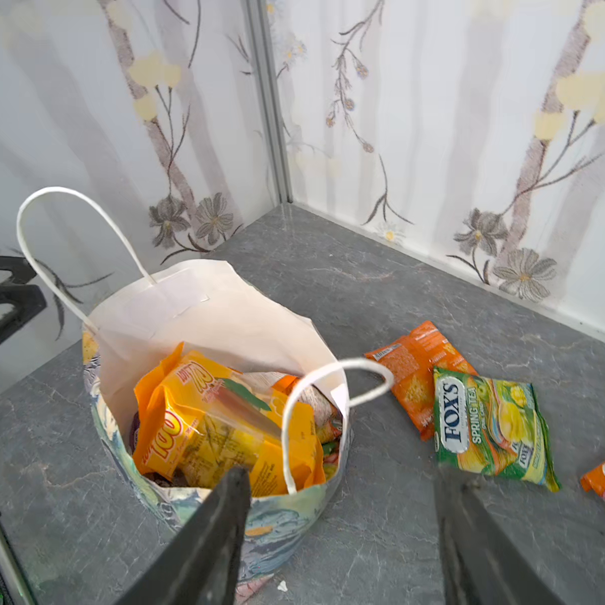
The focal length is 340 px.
Tapping the green packet seen at (492,427) on its right edge sends it which way, away from the centre or toward the centre of the image?
Toward the centre.
A puck slides from the green packet seen at (492,427) horizontally toward the left border of the image. Will it go over the image's central vertical line?
Yes.
Looking at a transparency of this image from the side where it reads correctly, is the orange foil packet seen at (418,351) to the right or left?
Right.
